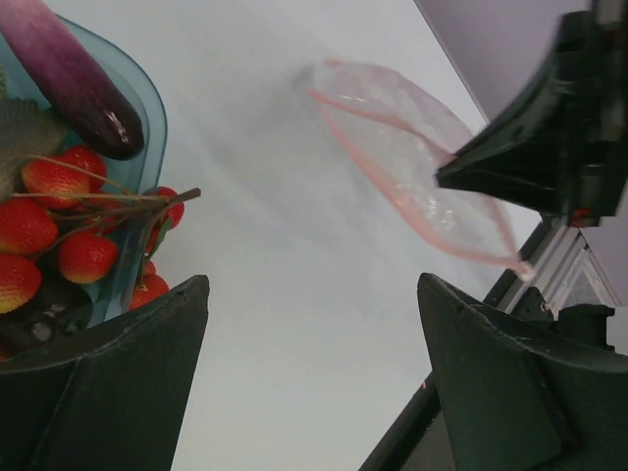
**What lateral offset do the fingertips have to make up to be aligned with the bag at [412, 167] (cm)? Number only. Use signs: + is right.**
13.2

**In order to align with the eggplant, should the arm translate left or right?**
left

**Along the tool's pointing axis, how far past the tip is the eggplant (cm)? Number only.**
17.0

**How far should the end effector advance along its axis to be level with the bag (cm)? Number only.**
30.8

